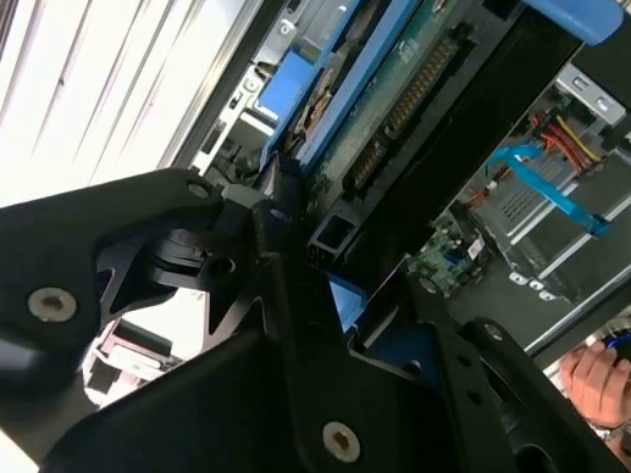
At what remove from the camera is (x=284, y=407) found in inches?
2.64

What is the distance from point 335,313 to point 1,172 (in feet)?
1.792

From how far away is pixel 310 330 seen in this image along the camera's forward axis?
0.081 meters

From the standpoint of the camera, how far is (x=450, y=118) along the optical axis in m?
0.107

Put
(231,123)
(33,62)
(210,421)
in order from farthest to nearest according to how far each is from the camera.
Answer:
1. (33,62)
2. (231,123)
3. (210,421)

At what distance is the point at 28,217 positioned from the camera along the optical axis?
7.7 cm

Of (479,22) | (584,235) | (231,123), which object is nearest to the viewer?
(479,22)

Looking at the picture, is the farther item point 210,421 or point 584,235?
point 584,235

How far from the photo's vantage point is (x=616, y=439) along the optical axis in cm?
72.6

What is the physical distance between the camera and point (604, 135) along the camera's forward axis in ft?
1.073

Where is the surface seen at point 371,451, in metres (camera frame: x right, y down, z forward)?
(0.008, 0.029, 0.066)

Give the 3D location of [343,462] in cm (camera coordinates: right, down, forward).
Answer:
(0.4, 2.9, 6.3)

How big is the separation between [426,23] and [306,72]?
188 mm

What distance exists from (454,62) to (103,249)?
80 millimetres

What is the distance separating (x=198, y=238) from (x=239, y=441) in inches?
2.08

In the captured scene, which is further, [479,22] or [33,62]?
[33,62]

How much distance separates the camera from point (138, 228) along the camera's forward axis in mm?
89

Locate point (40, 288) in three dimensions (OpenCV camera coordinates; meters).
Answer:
(-0.039, 0.007, 0.068)

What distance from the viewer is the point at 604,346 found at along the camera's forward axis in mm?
635

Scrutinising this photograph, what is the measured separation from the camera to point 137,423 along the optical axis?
0.197ft

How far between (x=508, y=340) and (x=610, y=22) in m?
0.072

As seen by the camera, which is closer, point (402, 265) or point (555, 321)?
point (402, 265)
